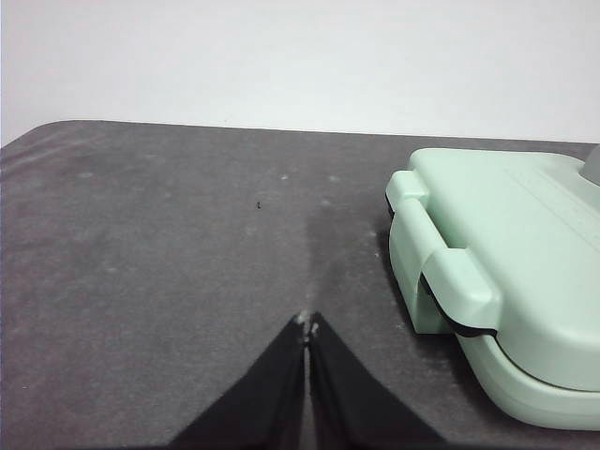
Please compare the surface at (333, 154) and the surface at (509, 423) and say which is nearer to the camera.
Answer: the surface at (509, 423)
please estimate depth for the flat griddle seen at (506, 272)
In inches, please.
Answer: 9.1 inches
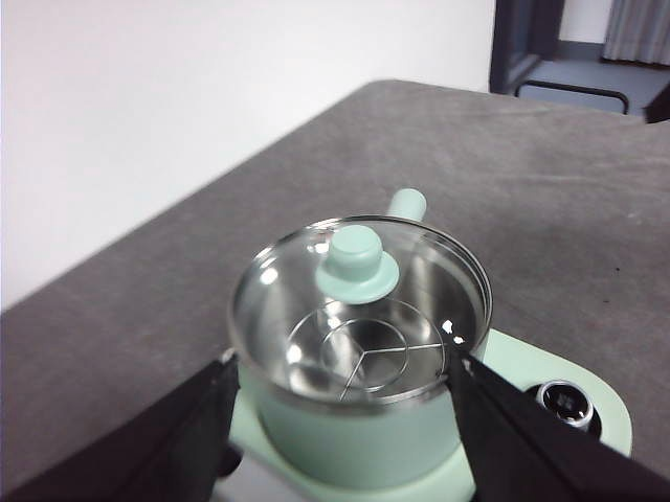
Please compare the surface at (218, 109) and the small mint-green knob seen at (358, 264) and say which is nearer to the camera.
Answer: the small mint-green knob seen at (358, 264)
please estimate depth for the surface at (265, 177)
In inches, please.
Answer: 27.7 inches
